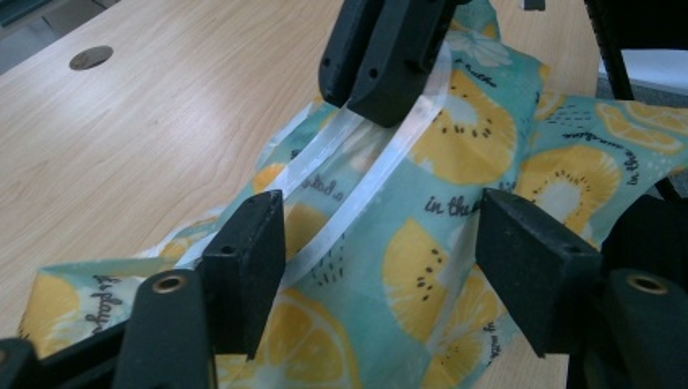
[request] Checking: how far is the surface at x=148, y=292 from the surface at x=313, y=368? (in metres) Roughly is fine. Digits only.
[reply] 0.06
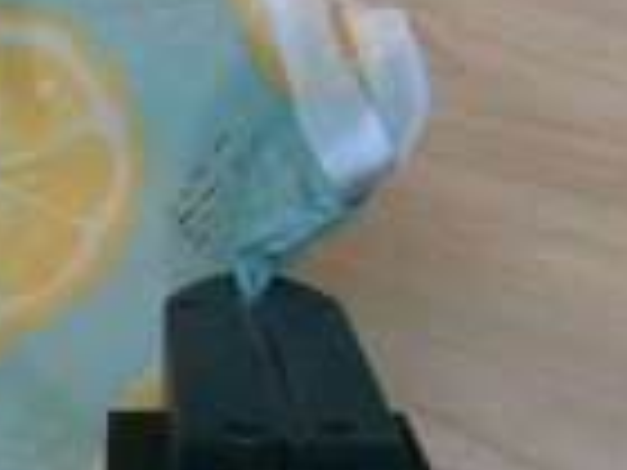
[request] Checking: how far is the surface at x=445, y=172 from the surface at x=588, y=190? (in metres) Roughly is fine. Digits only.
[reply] 0.02
